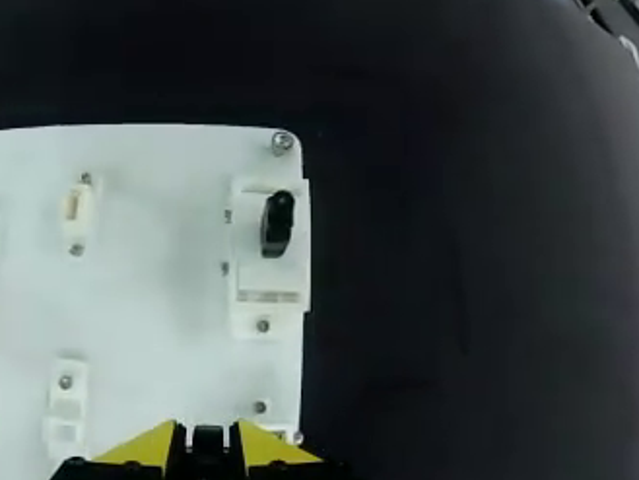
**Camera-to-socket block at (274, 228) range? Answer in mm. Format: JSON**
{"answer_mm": 127}

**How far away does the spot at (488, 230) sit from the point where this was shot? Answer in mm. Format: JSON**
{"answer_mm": 213}

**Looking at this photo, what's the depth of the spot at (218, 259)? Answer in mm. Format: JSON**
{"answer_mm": 162}

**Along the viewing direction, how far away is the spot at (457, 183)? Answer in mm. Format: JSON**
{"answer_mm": 215}

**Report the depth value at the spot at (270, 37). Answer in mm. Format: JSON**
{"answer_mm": 209}

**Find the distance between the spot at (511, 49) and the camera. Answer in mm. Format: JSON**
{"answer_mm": 268}

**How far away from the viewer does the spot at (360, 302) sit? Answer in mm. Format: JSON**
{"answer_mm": 182}

